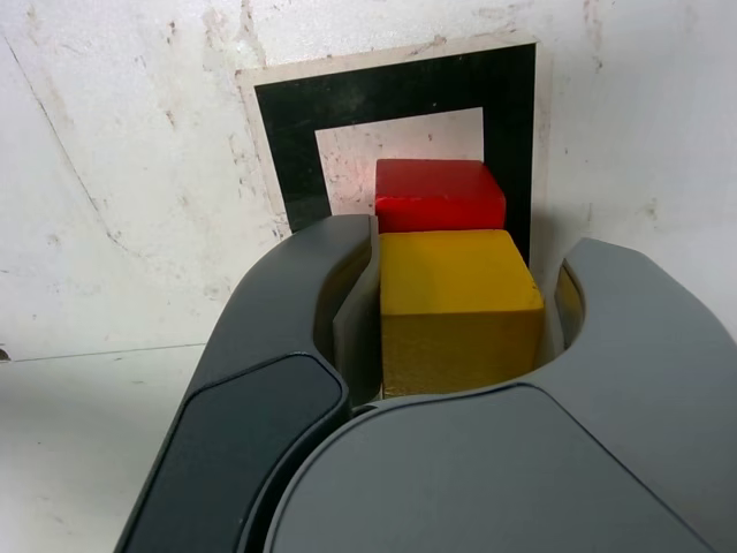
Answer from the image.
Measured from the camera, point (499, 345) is 106 millimeters away.
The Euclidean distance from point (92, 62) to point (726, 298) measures 275 millimeters.
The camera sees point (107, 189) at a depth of 181 millimeters.
